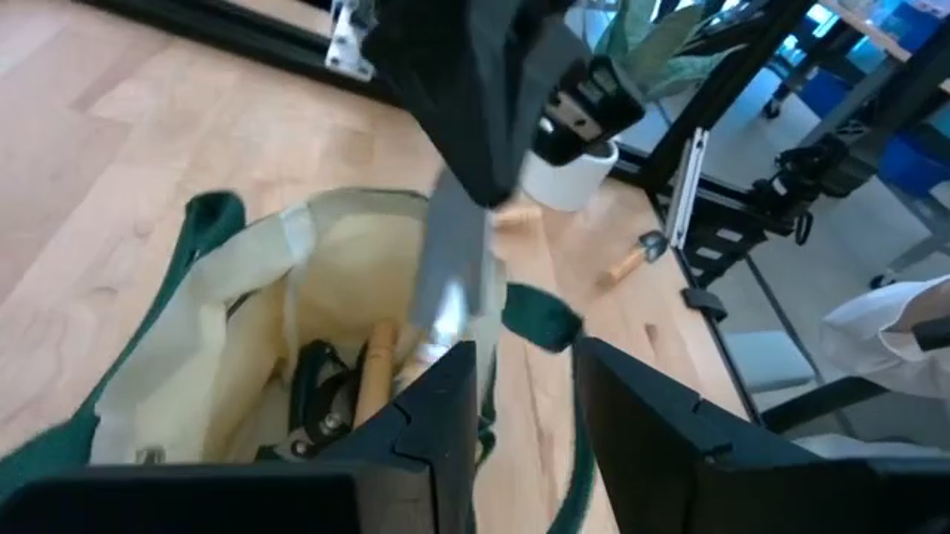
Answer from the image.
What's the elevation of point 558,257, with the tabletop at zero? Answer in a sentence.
Relative to the tabletop, the height of point 558,257 is 0.0 centimetres.

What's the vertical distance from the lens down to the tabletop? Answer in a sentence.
The lens's height over the tabletop is 29.2 centimetres.

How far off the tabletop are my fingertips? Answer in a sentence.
The tool tip's height over the tabletop is 20.9 centimetres.

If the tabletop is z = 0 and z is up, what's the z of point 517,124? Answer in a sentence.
Relative to the tabletop, the height of point 517,124 is 21.9 centimetres.

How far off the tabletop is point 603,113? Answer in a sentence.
Measured up from the tabletop, point 603,113 is at 20.5 centimetres.

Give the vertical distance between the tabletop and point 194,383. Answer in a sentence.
Measured up from the tabletop, point 194,383 is at 12.3 centimetres.

